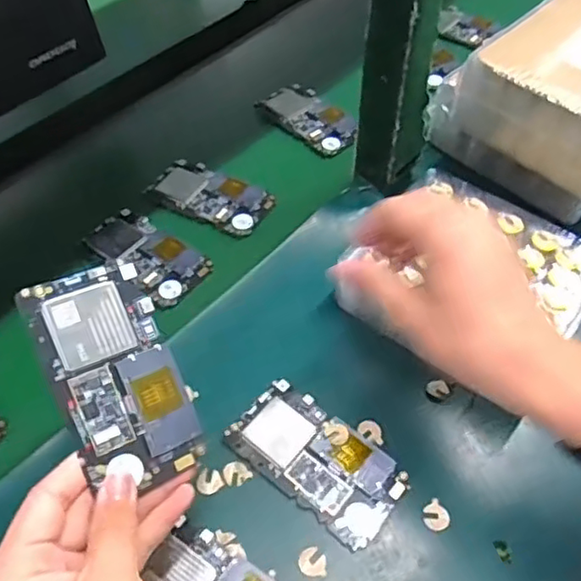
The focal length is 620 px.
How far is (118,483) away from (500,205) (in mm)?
379

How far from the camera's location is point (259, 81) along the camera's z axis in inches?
31.69

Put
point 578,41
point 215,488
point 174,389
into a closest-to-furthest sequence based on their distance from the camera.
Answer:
1. point 174,389
2. point 215,488
3. point 578,41

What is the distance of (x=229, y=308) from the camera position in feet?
1.77

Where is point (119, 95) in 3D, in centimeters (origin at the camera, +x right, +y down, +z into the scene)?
(-21.2, -24.3, 76.8)

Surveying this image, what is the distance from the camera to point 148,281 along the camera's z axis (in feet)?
1.83

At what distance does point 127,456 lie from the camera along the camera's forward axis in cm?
34.0

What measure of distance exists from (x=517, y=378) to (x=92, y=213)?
627 mm

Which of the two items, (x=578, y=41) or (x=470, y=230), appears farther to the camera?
(x=578, y=41)

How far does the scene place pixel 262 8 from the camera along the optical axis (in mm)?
811

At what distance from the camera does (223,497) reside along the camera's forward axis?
43.2 centimetres

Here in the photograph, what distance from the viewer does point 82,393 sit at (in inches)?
13.26

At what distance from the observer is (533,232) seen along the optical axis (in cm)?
50.2

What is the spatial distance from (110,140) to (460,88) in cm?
45.7

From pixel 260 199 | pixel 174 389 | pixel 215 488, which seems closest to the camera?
pixel 174 389

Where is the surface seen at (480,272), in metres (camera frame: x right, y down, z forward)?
(0.105, -0.010, 0.340)

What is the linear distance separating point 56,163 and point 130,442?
0.52 metres

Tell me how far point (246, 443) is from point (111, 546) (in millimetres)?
161

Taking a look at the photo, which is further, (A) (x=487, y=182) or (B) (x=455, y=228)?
(A) (x=487, y=182)

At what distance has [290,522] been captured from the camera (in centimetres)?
42.2

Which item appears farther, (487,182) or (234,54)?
(234,54)

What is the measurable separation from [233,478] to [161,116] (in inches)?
20.68

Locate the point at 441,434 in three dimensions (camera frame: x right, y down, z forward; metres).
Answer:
(0.125, 0.118, 0.510)
